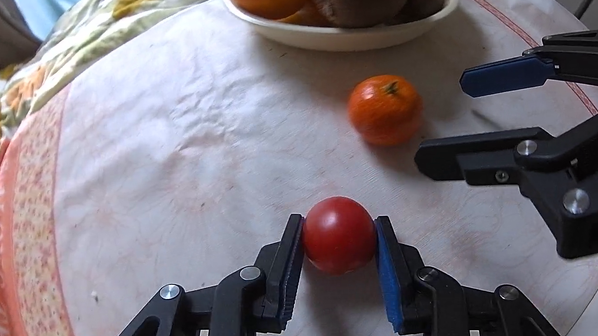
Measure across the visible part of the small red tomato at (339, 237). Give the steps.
Actual span ≈ 3.1 cm
Endpoints: (326, 198), (350, 271)
Apparent span = √((350 − 326)² + (271 − 198)²) = 77 px
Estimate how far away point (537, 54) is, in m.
0.114
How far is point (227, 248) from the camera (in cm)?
11.9
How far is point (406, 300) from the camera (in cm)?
6.9
